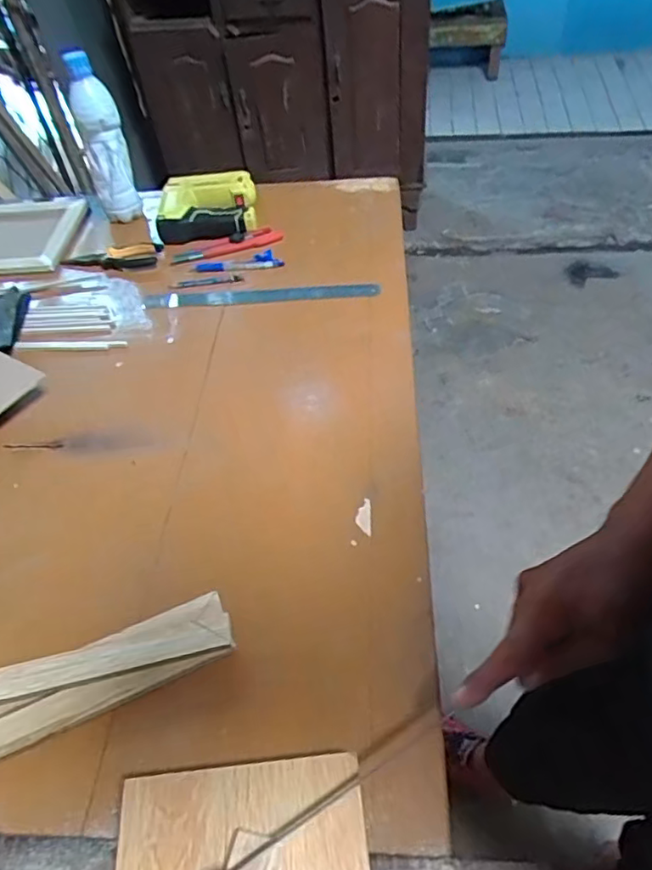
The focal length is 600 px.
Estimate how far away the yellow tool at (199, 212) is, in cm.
94.8
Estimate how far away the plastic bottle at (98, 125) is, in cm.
91.6
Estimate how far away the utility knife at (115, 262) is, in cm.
89.1
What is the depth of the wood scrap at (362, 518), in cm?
57.4
